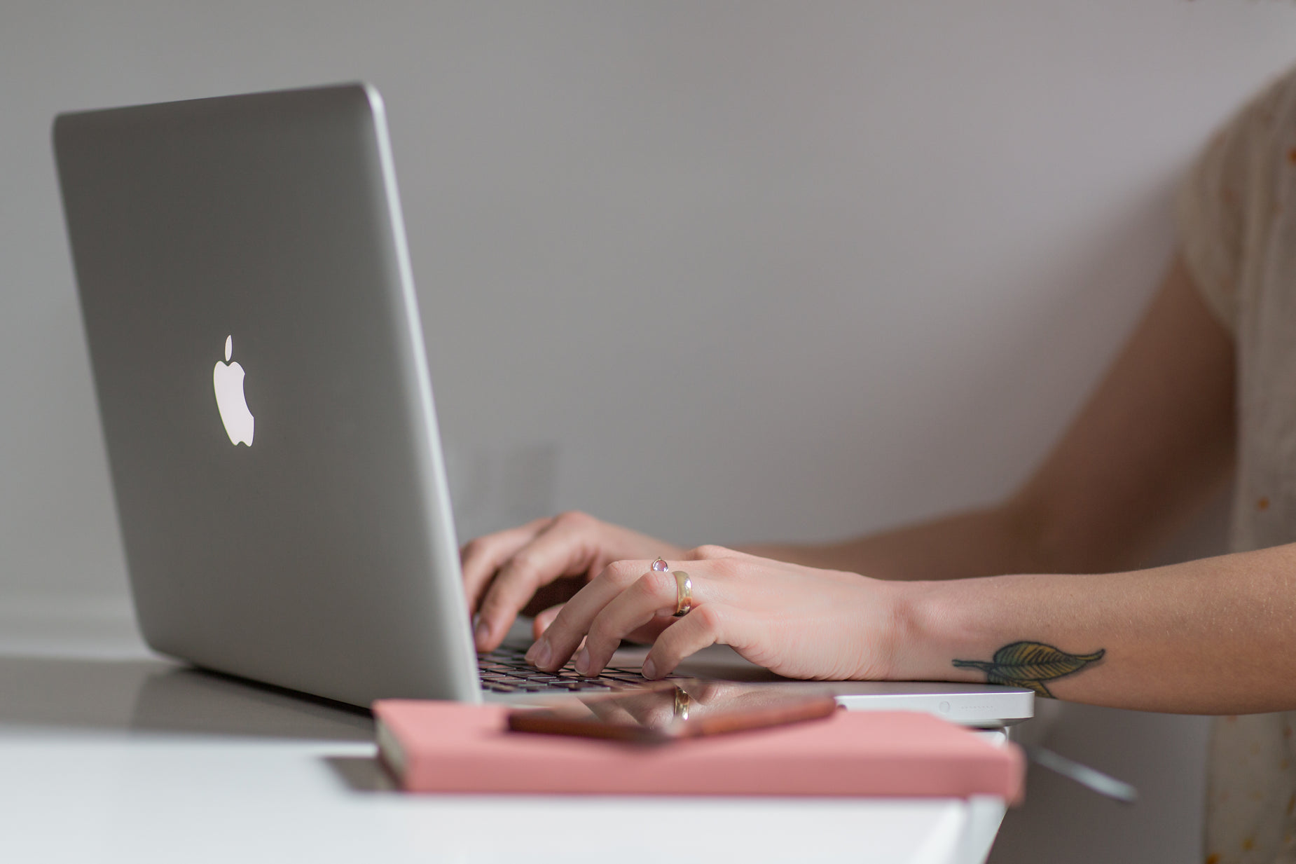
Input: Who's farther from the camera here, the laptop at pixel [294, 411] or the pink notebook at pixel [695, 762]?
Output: the laptop
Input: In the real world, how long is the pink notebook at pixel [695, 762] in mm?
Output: 210 mm
